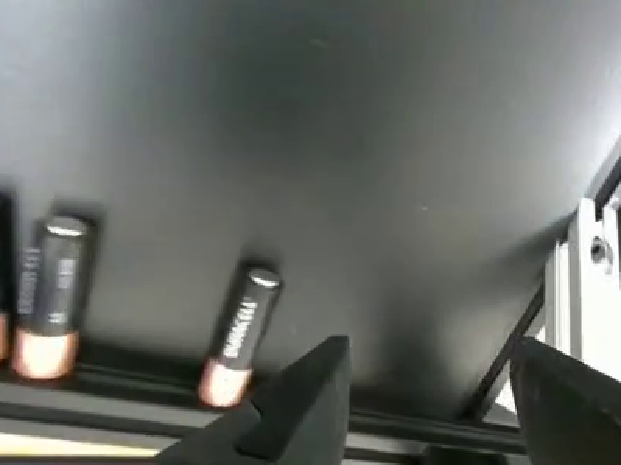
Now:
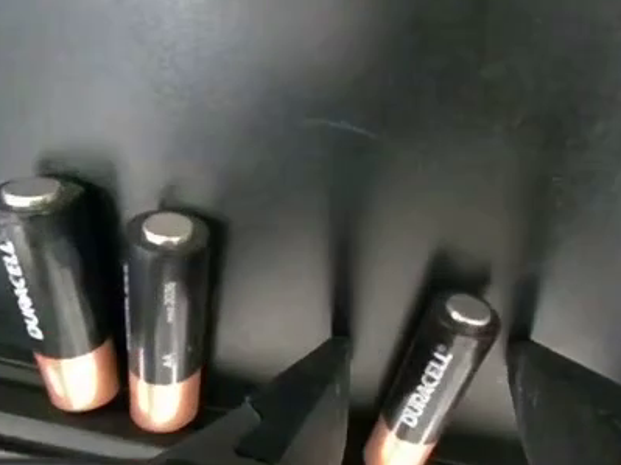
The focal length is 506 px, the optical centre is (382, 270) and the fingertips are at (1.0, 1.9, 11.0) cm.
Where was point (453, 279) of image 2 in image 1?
[257, 260]
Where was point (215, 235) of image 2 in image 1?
[94, 233]
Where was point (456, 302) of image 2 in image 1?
[256, 273]
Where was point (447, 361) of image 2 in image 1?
[252, 308]
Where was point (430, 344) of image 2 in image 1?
[240, 298]
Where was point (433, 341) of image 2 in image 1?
[242, 296]
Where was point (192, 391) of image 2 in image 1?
[72, 344]
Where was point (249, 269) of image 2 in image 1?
[118, 255]
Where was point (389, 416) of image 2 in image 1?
[216, 351]
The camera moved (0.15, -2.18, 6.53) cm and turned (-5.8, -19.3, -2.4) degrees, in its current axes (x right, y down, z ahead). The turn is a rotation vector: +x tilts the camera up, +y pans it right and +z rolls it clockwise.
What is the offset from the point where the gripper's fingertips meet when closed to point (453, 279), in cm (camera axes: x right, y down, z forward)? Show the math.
Match in image 1: (257, 260)
Lens distortion: small
Corrected for the turn = (257, 260) rotated by (5.8, 19.3, 2.4) degrees = (431, 207)
Parallax in y = 207 − 279 = -72 px
Pixels from centre = 207 − 270 = -63 px
Depth = (focal length × move down − pixels from centre × move ahead) ÷ parallax = (506 × (-2.18) − (-63) × 6.53) ÷ (-72) = (-1103.08 − (-411.39)) ÷ (-72) = -691.69 ÷ (-72) = 9.6 cm
Right of the camera = (x − centre x) × depth ÷ focal length = (453 − 382) × 9.6 ÷ 506 = 1.3 cm
Down from the camera = (y − centre y) × depth ÷ focal length = (279 − 270) × 9.6 ÷ 506 = 0.2 cm
From the fingertips = (right, down, depth) − fingertips = (1.3, 0.2, 9.6) − (1.0, 1.9, 11.0) = (0.3, -1.7, -1.4) cm
Between the fingers? no
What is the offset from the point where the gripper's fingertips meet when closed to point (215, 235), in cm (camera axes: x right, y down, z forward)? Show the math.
Match in image 1: (94, 233)
Lens distortion: small
Corrected for the turn = (94, 233) rotated by (5.8, 19.3, 2.4) degrees = (290, 180)
Parallax in x = 290 − 215 = 75 px
Pixels from centre = 290 − 382 = -92 px
Depth = (focal length × move right − pixels from centre × move ahead) ÷ parallax = (506 × 0.15 − (-92) × 6.53) ÷ 75 = (75.9 − (-600.76)) ÷ 75 = 676.66 ÷ 75 = 9.0 cm
Right of the camera = (x − centre x) × depth ÷ focal length = (215 − 382) × 9.0 ÷ 506 = -3.0 cm
Down from the camera = (y − centre y) × depth ÷ focal length = (235 − 270) × 9.0 ÷ 506 = -0.6 cm
From the fingertips = (right, down, depth) − fingertips = (-3.0, -0.6, 9.0) − (1.0, 1.9, 11.0) = (-4.0, -2.5, -2.0) cm
Between the fingers? no
